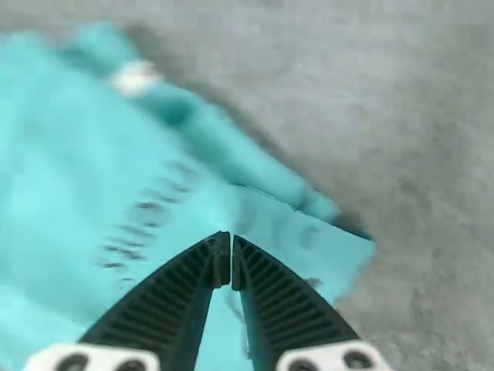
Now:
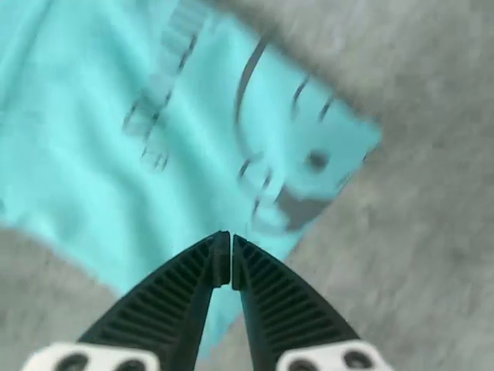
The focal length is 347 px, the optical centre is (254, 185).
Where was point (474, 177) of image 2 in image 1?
[459, 293]
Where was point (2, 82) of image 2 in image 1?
out of view
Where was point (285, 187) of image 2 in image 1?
hidden
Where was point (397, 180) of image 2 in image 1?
[388, 290]
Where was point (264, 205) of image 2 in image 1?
hidden
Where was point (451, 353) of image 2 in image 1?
out of view
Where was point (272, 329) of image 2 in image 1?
on the gripper
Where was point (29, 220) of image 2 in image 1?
out of view
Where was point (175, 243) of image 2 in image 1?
hidden
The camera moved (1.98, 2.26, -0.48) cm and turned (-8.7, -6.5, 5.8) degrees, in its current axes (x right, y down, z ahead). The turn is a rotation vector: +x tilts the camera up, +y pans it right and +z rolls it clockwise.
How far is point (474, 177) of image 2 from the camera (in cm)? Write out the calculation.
Match in image 1: (459, 293)
Lens distortion: small
With the camera's turn undone = (459, 293) rotated by (8.7, 6.5, -5.8) degrees = (516, 220)
Shift in y = 220 - 177 = 43 px
Pixels from centre = 220 - 185 = 35 px
Depth = (focal length * move down - pixels from centre * move ahead) / shift = (347 * 2.26 - 35 * (-0.48)) / 43 = (784.22 - (-16.8)) / 43 = 801.02 / 43 = 18.6 cm
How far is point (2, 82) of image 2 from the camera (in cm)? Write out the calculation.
Match in image 1: out of view, so can't triangulate
Estimated depth ~ 16.9 cm
